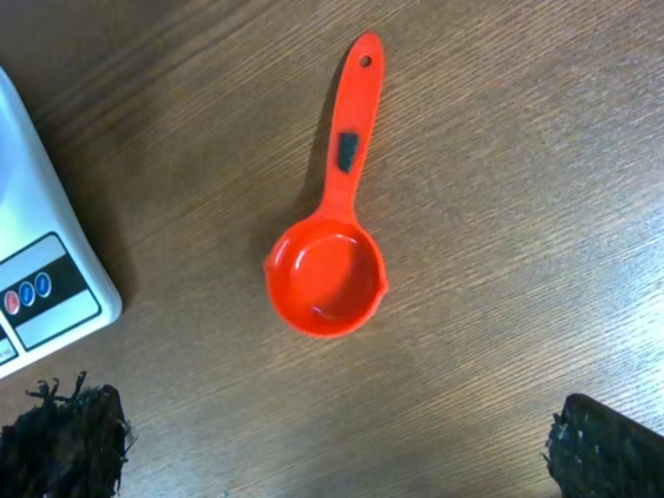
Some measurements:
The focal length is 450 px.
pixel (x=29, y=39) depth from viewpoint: 28.4 centimetres
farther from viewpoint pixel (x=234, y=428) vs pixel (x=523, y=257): Pixel (x=234, y=428)
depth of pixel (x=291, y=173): 24.8 centimetres
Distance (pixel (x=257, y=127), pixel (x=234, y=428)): 17.8 centimetres
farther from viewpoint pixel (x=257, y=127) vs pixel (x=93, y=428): Pixel (x=257, y=127)
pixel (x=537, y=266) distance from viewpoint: 22.0 centimetres
